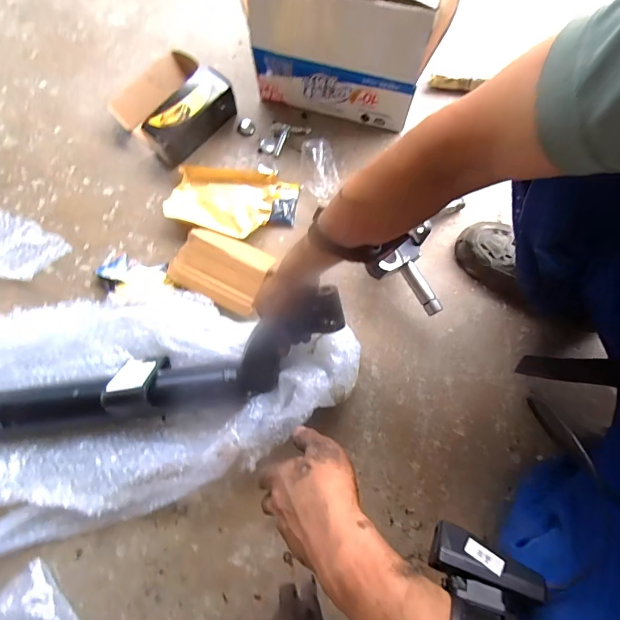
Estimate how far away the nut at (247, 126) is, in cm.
74.6
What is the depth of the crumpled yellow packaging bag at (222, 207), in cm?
67.8
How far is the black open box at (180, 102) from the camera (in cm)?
72.1
